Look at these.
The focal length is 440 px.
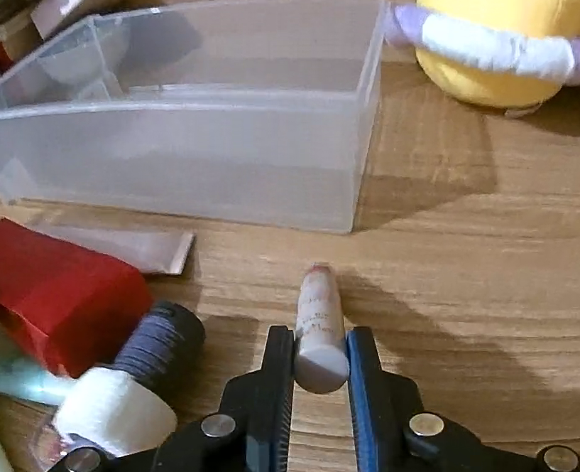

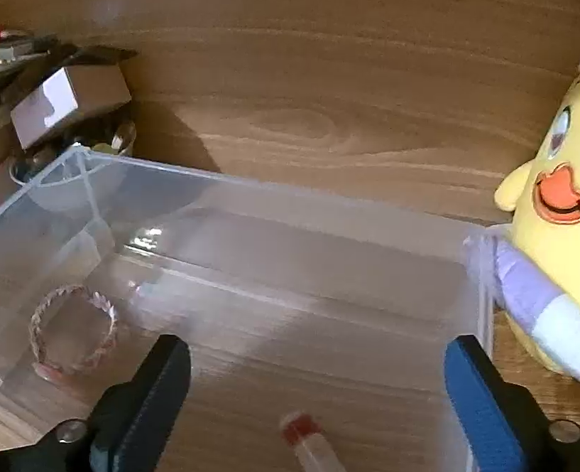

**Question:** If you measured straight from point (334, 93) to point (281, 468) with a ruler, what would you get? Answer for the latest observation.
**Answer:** Approximately 23.9 cm

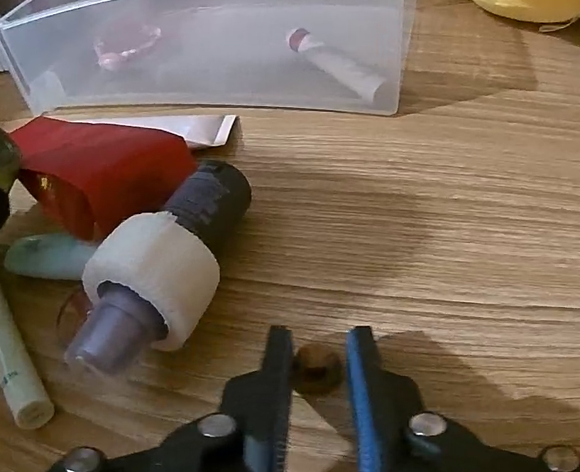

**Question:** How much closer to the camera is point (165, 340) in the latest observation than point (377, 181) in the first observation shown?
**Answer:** 11.6 cm

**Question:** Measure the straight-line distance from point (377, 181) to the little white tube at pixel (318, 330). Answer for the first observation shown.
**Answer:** Approximately 14.6 cm

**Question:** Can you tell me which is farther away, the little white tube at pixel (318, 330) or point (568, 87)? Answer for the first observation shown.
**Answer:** Point (568, 87)

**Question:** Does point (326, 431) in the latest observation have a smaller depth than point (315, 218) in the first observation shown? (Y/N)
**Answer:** Y

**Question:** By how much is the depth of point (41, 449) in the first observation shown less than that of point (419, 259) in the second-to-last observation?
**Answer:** 7.9 cm

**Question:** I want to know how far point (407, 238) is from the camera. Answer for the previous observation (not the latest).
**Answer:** Approximately 21.9 cm

